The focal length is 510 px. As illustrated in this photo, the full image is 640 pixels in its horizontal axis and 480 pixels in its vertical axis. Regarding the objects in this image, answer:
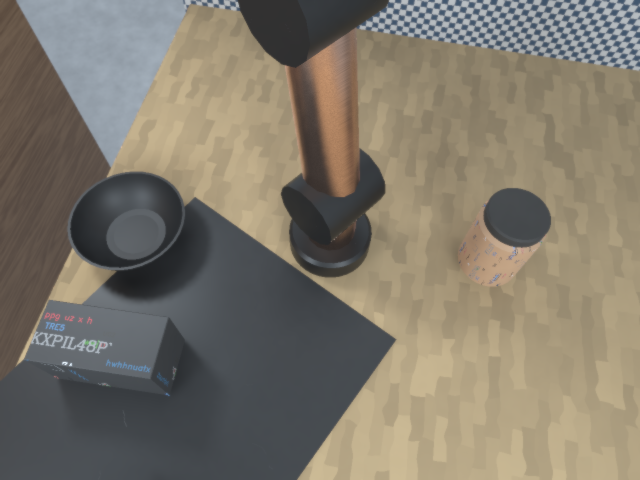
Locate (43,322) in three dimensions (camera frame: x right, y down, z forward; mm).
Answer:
(-270, 81, 498)

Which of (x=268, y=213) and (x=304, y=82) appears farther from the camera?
(x=268, y=213)

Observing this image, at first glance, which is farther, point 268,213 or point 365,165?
point 268,213

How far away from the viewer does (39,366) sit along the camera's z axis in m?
0.50

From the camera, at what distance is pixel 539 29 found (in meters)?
0.76

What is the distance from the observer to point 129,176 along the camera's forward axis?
628 millimetres

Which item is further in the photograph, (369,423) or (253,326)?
(253,326)

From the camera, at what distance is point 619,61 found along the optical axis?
78.0 cm

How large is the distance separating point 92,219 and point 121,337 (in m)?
0.19

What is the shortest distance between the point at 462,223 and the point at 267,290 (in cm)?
26.1

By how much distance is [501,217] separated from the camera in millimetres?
523

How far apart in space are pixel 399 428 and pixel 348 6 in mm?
406

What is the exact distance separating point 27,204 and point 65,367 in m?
0.71

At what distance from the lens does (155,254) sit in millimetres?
609

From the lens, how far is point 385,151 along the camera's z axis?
703mm

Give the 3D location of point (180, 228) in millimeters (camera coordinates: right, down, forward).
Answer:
(-161, -13, 590)

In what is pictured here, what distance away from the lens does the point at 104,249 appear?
612 millimetres
